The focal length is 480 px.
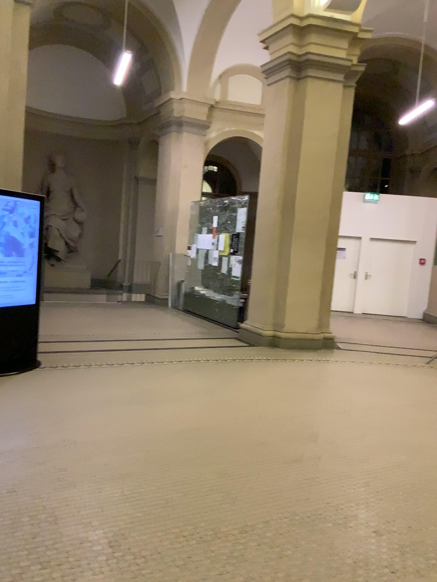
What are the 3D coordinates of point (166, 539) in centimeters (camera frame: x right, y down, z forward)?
(-25, 122, 231)

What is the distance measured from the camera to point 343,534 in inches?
96.5

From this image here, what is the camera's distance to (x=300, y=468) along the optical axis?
3.15 meters

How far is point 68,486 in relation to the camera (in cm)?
270

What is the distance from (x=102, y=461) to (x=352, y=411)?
235 cm

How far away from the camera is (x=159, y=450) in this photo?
325cm

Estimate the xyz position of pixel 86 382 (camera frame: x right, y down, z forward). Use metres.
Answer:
(-1.25, 0.93, 4.60)

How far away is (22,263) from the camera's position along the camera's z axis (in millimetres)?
4977

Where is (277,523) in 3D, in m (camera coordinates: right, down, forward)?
(0.31, 1.24, 2.51)

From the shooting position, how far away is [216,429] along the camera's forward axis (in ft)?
12.1

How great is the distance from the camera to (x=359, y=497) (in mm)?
2828

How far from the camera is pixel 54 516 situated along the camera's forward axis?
242 centimetres

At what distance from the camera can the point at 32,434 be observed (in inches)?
132

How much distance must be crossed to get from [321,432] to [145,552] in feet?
6.47

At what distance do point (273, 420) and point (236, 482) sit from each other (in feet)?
3.71
